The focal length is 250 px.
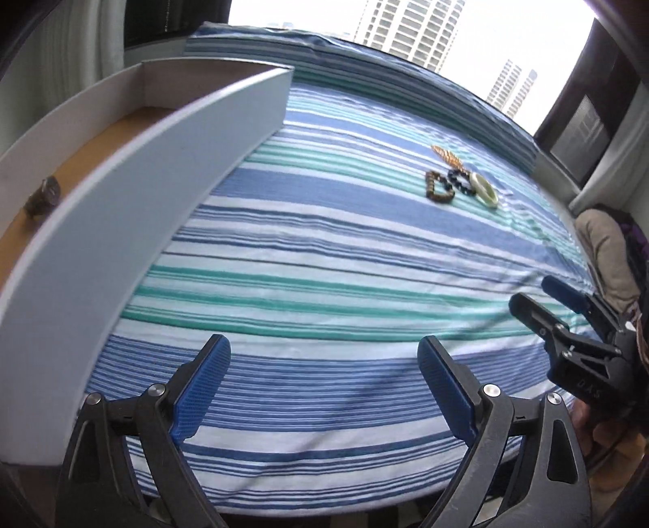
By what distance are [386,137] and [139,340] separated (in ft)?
1.52

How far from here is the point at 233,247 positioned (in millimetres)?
201

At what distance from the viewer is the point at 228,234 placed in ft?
0.68

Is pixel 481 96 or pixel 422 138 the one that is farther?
pixel 481 96

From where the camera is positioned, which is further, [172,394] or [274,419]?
[274,419]

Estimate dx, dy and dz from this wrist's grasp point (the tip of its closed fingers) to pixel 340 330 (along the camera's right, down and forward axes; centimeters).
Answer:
(1.4, 1.1, 5.3)

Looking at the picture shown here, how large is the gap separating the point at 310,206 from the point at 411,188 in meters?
0.16

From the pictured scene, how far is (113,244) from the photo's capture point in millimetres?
118

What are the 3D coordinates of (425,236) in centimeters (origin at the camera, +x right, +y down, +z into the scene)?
(11.8, -3.6, 26.8)

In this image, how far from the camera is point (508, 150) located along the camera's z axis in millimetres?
603

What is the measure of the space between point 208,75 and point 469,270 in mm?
450

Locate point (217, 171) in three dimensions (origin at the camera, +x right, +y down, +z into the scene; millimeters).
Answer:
(-104, -97, 221)

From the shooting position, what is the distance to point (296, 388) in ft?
0.50

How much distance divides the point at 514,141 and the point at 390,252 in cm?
79.7

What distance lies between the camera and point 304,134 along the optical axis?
332 millimetres

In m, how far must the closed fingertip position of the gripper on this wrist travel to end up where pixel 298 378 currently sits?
0.05

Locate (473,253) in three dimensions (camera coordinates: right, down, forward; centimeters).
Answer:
(19.4, -1.9, 27.8)

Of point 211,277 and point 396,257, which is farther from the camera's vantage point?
point 396,257

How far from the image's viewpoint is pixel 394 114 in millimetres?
498

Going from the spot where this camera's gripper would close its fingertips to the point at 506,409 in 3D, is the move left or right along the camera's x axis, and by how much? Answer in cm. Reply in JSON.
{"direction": "right", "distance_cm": 5.9}

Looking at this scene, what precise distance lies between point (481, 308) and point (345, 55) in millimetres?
624

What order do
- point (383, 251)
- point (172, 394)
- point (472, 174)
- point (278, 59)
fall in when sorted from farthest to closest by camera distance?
point (278, 59)
point (472, 174)
point (383, 251)
point (172, 394)

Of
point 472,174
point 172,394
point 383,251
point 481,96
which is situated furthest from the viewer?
point 481,96

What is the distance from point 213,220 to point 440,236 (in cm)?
25.0

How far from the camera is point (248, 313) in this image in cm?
17.3

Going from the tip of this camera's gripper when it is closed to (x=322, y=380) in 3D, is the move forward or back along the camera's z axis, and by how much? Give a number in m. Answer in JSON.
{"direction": "forward", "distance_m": 0.029}

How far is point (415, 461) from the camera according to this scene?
0.14 m
